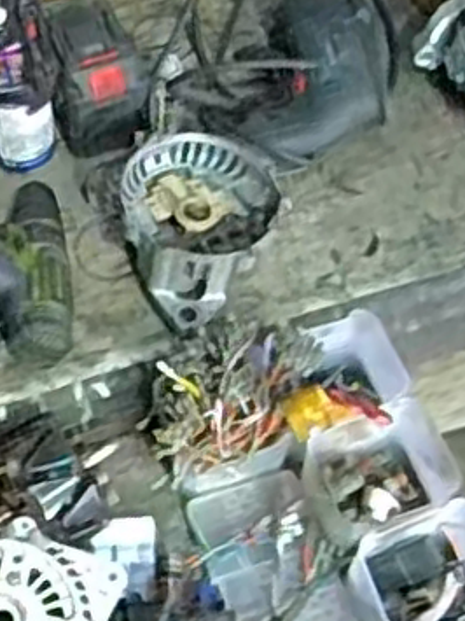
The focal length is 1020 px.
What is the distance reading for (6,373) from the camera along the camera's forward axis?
2.807 feet

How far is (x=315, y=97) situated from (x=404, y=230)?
0.151m

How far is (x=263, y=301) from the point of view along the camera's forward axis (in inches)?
36.00

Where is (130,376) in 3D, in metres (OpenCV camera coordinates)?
(-0.089, 0.057, 0.874)

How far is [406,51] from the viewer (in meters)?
1.062

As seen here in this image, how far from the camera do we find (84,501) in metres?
0.794

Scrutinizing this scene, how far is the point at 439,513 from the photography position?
81.0 cm

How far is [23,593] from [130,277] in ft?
1.033

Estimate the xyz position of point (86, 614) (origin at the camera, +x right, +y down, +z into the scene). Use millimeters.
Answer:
(-105, 218, 721)

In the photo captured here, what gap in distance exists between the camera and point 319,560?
2.749 ft

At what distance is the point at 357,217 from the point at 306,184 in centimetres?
5.8

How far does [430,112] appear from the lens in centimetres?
104.1

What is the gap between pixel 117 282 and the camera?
909 mm

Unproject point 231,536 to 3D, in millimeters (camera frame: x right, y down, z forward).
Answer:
(-1, 188, 853)

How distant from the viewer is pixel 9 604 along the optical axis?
698 mm

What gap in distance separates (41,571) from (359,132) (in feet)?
1.742
